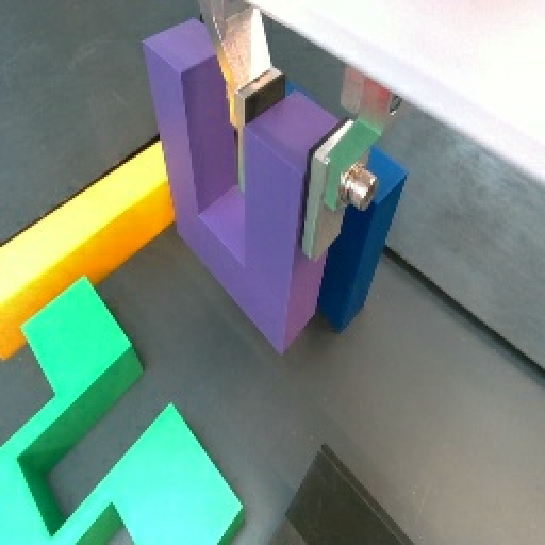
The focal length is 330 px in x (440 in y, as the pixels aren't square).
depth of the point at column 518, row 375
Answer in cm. Roughly 24.0 cm.
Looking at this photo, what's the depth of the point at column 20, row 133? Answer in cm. That's 28.2 cm.
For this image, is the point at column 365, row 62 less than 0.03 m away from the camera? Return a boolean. False
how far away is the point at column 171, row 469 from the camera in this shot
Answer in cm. Roughly 17.6 cm.
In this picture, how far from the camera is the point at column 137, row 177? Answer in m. That's 0.273 m.
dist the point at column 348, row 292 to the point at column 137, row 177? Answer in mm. Best guess: 182 mm.
